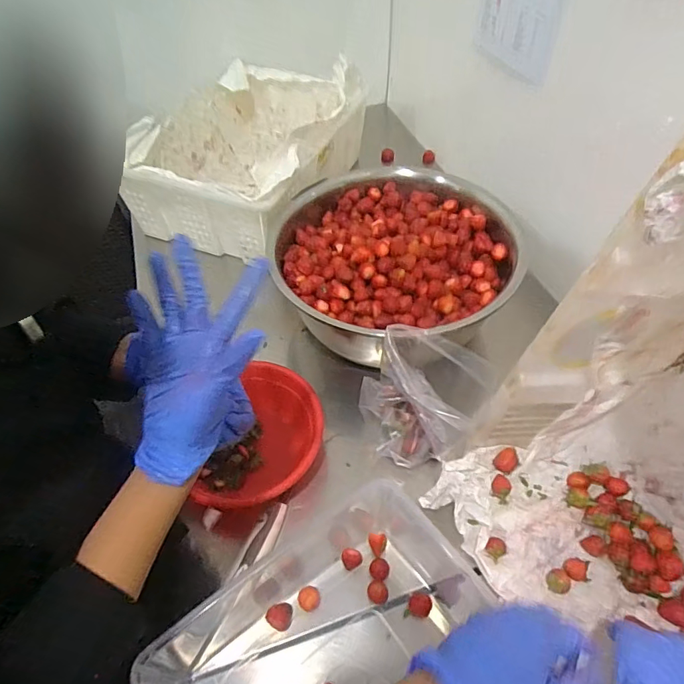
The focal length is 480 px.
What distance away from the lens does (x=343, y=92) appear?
95.2cm

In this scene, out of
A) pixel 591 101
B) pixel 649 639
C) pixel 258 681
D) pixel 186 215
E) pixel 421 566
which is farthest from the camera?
pixel 186 215

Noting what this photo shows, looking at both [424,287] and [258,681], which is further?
[424,287]

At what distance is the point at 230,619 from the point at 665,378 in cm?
53.2

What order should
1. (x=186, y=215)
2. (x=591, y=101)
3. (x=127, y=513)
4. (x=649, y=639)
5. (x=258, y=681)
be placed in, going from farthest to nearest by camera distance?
(x=186, y=215)
(x=591, y=101)
(x=258, y=681)
(x=649, y=639)
(x=127, y=513)

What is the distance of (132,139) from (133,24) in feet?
0.722

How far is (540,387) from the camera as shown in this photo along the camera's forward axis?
0.515m

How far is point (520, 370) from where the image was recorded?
502 millimetres

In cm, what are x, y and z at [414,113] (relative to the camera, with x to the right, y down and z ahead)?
(17.5, -54.9, 115.8)

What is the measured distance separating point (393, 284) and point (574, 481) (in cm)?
33.8

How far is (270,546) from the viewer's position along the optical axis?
560 mm

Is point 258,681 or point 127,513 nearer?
point 127,513

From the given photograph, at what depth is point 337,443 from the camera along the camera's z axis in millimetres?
664

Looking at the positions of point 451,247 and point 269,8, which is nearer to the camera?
point 451,247

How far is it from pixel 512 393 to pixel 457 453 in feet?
0.425

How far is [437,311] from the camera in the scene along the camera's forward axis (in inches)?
26.76

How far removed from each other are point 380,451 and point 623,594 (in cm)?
30.3

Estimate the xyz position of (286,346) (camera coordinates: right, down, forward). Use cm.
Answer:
(-10.4, 0.8, 89.9)

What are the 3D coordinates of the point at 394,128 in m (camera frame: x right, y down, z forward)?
(0.143, -0.577, 1.301)

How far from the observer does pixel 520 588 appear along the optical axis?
1.685ft

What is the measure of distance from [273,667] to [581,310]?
1.528 feet

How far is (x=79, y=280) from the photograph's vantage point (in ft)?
1.499

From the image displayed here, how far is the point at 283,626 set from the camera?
514 mm
